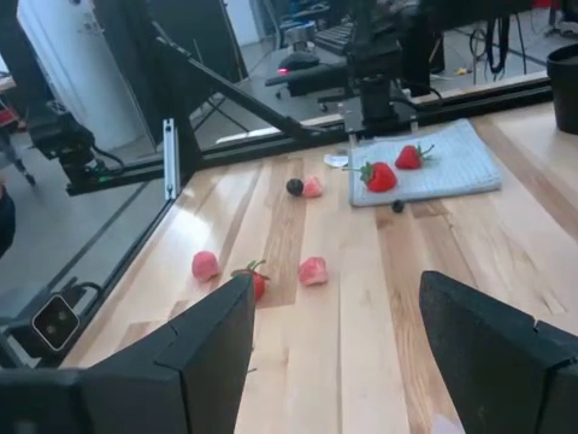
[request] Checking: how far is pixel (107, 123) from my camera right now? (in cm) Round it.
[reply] 381
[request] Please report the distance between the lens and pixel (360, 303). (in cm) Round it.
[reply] 35
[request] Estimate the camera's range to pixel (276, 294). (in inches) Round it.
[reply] 15
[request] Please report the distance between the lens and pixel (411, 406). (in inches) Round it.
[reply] 10
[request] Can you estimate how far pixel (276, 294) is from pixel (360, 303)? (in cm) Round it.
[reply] 9
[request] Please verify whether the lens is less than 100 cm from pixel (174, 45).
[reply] Yes.
